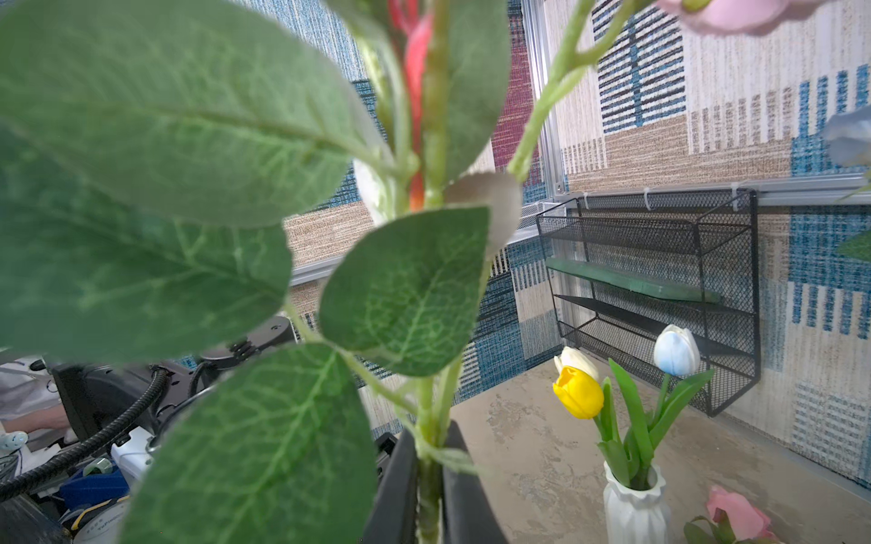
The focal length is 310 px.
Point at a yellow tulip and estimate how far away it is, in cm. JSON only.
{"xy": [576, 388], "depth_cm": 25.7}
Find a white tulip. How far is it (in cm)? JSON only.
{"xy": [676, 350], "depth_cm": 28.6}
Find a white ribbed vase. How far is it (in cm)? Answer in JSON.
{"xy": [636, 511], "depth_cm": 30.3}
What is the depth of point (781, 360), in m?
0.481
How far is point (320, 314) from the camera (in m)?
0.062
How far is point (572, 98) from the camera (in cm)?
69.8
